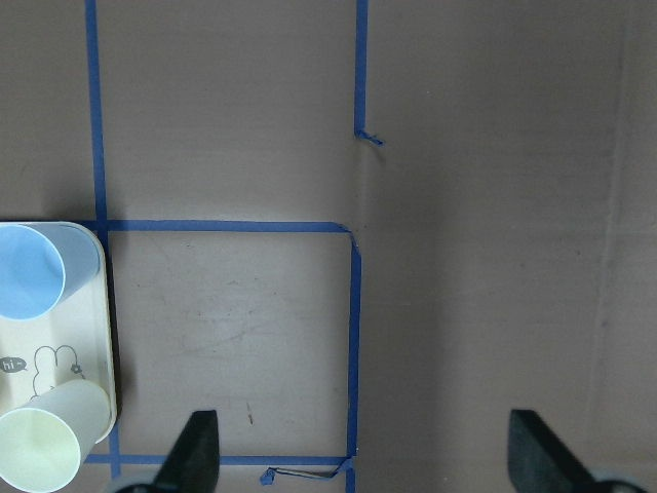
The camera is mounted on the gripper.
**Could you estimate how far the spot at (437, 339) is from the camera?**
approx. 467 millimeters

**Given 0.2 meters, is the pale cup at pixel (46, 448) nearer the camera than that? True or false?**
false

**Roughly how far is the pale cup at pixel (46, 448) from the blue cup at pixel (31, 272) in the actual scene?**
approx. 163 millimeters

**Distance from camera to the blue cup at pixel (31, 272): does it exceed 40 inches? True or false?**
false

